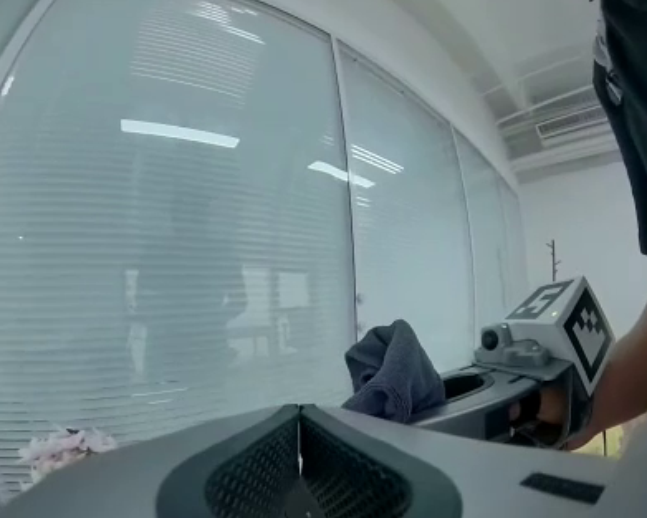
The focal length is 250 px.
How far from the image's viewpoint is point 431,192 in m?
1.25

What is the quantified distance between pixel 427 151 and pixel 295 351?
1.26 m

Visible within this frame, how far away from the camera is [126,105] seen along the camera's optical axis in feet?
1.55

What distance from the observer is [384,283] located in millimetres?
922

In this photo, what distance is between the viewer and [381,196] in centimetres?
98.6

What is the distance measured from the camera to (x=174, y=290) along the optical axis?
511 millimetres

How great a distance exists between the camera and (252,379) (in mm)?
595

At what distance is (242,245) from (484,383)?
589 mm

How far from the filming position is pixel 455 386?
18.6 cm

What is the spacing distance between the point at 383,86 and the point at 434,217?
2.365ft

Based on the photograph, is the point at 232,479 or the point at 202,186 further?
the point at 202,186

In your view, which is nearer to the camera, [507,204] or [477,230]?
[477,230]

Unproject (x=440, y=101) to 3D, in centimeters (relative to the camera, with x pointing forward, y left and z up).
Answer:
(157.9, -84.1, 111.7)

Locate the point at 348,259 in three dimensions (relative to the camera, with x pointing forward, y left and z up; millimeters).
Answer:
(845, -84, 0)

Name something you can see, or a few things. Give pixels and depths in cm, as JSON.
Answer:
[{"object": "cloth", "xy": [391, 371], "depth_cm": 12.7}]

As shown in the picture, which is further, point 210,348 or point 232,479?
point 210,348

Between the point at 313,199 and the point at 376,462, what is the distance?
0.78 meters

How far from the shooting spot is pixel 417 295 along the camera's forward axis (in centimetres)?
104.7
